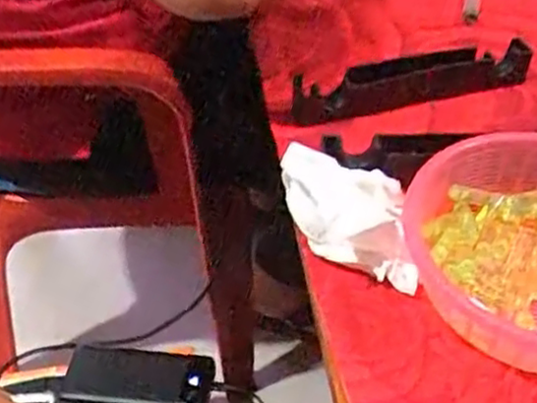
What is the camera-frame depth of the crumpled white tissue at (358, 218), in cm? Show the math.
Edge pixels: (291, 142), (413, 294)
Actual span across the view ≈ 11.3 cm
Span in pixels = √((413 − 291)² + (294 − 142)²) = 195 px
Focal length ≈ 700 px
Depth = focal length × actual span / span in pixels = 700 × 11.3 / 195 = 40.6 cm
